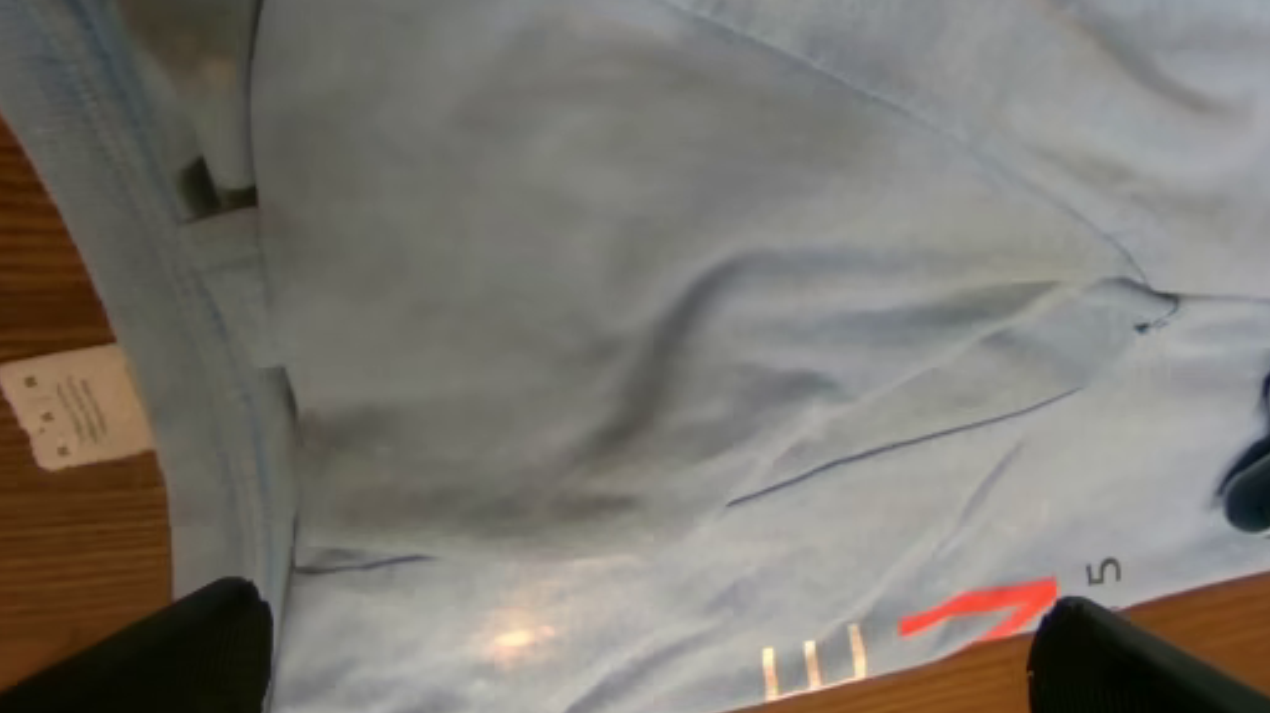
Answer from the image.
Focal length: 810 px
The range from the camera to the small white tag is 169 millimeters.
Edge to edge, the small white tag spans 24 millimeters.
